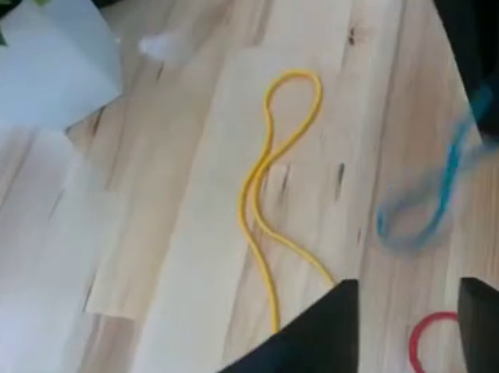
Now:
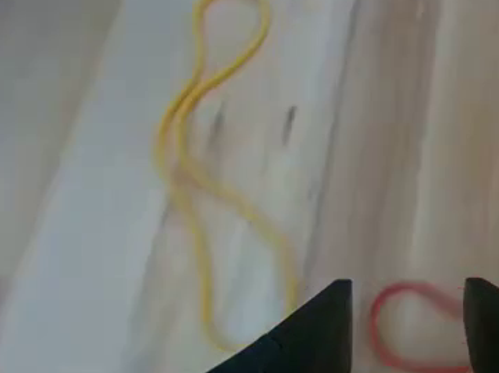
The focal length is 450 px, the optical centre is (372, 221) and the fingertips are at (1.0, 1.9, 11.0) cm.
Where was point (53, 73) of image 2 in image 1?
[169, 158]
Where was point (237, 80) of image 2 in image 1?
[297, 148]
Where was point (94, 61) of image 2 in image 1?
[196, 146]
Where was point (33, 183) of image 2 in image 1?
[156, 245]
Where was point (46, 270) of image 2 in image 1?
[164, 315]
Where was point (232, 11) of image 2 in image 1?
[293, 92]
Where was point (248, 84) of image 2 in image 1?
[306, 150]
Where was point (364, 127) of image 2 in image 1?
[402, 175]
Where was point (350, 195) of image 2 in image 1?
[391, 237]
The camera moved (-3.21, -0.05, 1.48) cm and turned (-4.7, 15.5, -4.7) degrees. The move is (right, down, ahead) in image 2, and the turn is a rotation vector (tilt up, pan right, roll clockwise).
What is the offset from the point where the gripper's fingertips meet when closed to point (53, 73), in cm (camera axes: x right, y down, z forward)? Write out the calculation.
Same point in image 1: (169, 158)
Lens distortion: small
Without the rotation = (169, 158) rotated by (4.7, -15.5, 4.7) degrees = (1, 79)
Parallax in x = 1 − 53 = -52 px
Pixels from centre = 1 − 372 = -371 px
Depth = (focal length × move right − pixels from centre × move ahead) / parallax = (450 × (-3.21) − (-371) × 1.48) / (-52) = (-1444.5 − (-549.08)) / (-52) = -895.42 / (-52) = 17.2 cm
Right of the camera ≈ -12.4 cm
Down from the camera ≈ -5.7 cm
From the fingertips = (right, down, depth) − fingertips = (-12.4, -5.7, 17.2) − (1.0, 1.9, 11.0) = (-13.4, -7.6, 6.2) cm
Would the fingertips close on that exact spot? no
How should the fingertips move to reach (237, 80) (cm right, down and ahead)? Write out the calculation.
Same point in image 1: (297, 148)
Lens distortion: small
Without the rotation = (297, 148) rotated by (4.7, -15.5, 4.7) degrees = (169, 89)
Parallax in x = 169 − 237 = -68 px
Pixels from centre = 169 − 372 = -203 px
Depth = (focal length × move right − pixels from centre × move ahead) / parallax = (450 × (-3.21) − (-203) × 1.48) / (-68) = (-1444.5 − (-300.44)) / (-68) = -1144.06 / (-68) = 16.8 cm
Right of the camera = (x − centre x) × depth / focal length = (237 − 372) × 16.8 / 450 = -5.0 cm
Down from the camera = (y − centre y) × depth / focal length = (80 − 221) × 16.8 / 450 = -5.3 cm
From the fingertips = (right, down, depth) − fingertips = (-5.0, -5.3, 16.8) − (1.0, 1.9, 11.0) = (-6.0, -7.2, 5.8) cm
Would the fingertips close on that exact spot? no
